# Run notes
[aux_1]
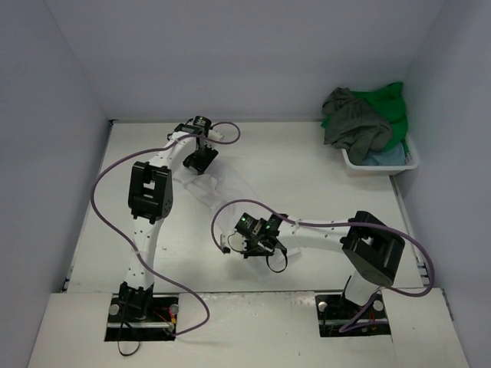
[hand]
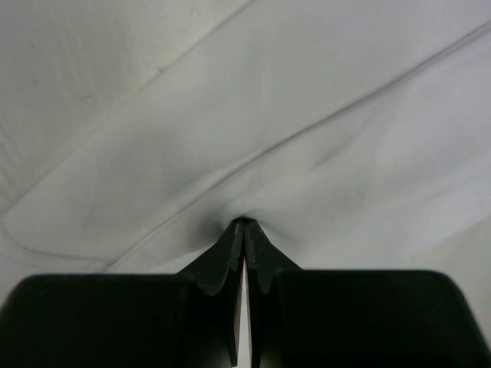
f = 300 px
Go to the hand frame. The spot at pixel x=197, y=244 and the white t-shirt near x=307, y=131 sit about 76mm from each other.
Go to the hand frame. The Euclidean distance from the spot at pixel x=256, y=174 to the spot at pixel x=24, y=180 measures 91mm.
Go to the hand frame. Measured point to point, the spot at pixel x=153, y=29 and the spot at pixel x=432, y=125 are 123mm apart.
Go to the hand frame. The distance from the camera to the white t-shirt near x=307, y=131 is 125mm.
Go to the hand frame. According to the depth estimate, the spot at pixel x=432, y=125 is 135mm from the camera.
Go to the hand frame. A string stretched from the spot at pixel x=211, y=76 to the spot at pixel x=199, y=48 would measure 10mm.
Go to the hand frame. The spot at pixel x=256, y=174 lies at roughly 134mm from the camera.
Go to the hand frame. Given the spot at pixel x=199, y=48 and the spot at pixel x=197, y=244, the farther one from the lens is the spot at pixel x=197, y=244.
